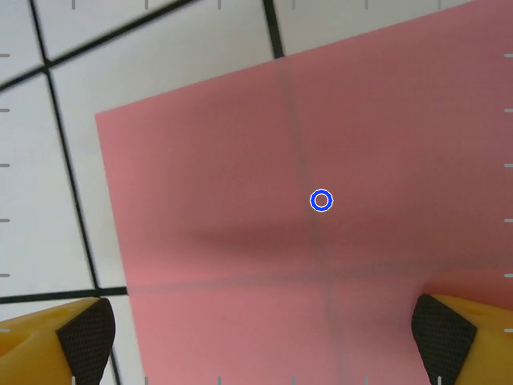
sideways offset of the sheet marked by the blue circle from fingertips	1.8 cm right
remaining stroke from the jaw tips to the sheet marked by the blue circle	2.1 cm
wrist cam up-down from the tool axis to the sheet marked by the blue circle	2.6 cm up
